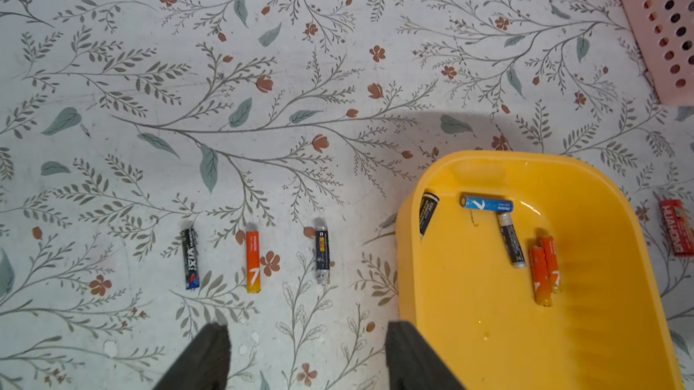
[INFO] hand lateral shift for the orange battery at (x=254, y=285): left: 46mm
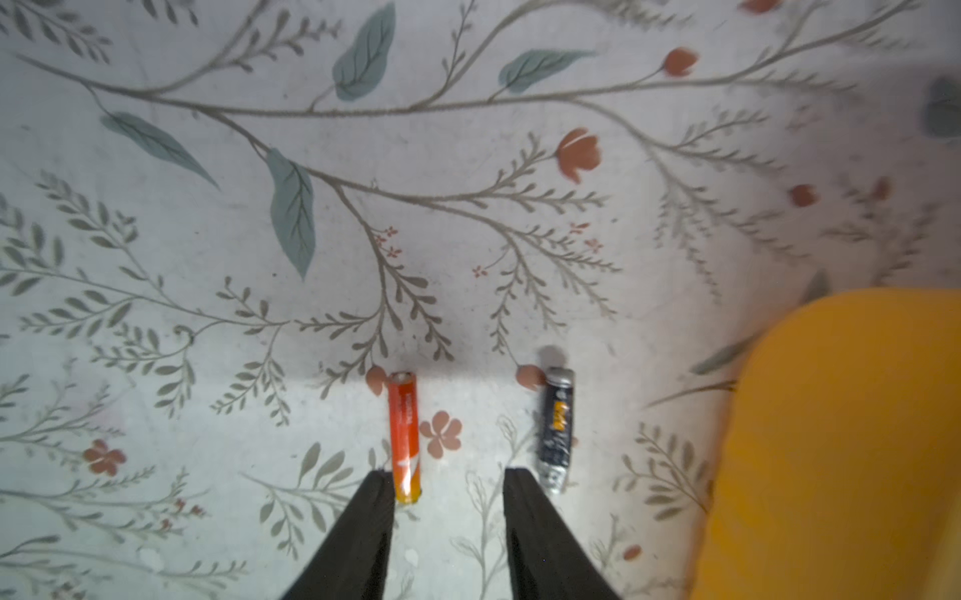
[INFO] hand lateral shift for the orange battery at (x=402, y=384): left: 20mm
